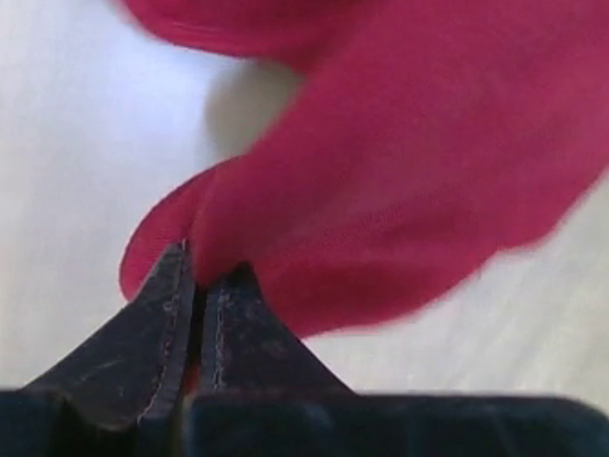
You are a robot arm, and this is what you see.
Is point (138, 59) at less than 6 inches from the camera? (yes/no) no
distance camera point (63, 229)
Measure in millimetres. 228 millimetres
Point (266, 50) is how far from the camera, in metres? 0.194 metres
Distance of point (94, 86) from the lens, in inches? 8.0 inches
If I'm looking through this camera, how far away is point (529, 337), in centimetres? 24.2 centimetres
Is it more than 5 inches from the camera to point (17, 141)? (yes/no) yes
